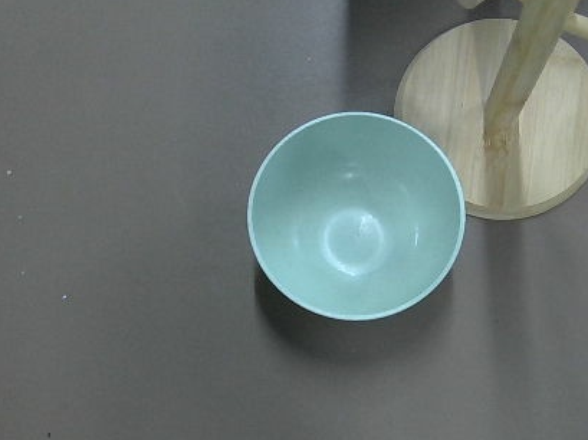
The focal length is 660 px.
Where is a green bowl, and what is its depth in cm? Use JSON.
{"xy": [355, 214], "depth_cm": 45.9}
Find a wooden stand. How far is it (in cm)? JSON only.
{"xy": [506, 97], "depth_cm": 42.3}
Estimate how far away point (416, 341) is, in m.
0.452
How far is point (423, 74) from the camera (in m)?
0.481
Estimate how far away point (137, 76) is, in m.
0.492
